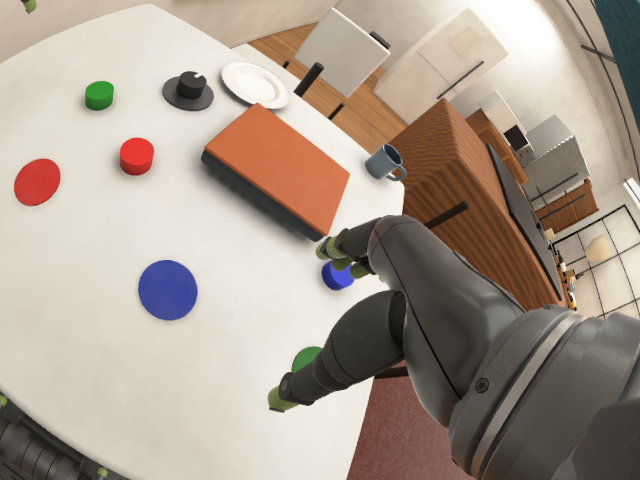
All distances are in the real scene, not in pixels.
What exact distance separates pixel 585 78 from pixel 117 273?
5.921 meters

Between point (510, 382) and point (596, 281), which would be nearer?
point (510, 382)

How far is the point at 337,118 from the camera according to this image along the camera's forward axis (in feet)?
7.440

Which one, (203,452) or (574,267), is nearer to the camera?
(203,452)

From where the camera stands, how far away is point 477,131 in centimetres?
291.8

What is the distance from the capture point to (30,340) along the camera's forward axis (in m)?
0.181

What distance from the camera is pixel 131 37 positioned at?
0.426m

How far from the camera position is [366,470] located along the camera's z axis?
106.3cm

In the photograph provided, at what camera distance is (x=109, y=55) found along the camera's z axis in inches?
14.84

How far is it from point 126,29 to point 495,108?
3.625m

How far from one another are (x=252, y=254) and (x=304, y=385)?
309 millimetres

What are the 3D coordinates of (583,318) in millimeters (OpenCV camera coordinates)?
(72, 21, 50)

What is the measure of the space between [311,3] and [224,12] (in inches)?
73.30

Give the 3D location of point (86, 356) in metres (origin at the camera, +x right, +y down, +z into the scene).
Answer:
(-0.267, 0.133, 0.221)

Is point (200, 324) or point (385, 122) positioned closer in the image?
point (200, 324)

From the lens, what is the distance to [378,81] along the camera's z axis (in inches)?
130.17

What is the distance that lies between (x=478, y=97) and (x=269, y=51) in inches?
141.10

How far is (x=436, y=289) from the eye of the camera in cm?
8.2

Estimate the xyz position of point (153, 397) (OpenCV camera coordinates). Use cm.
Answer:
(-19.4, 18.4, 25.0)

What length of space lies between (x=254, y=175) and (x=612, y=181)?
23.419 feet

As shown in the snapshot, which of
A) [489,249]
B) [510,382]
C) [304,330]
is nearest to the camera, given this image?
[510,382]

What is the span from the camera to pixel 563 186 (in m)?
2.903

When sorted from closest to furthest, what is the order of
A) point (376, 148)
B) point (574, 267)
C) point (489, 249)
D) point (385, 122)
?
point (489, 249)
point (376, 148)
point (385, 122)
point (574, 267)
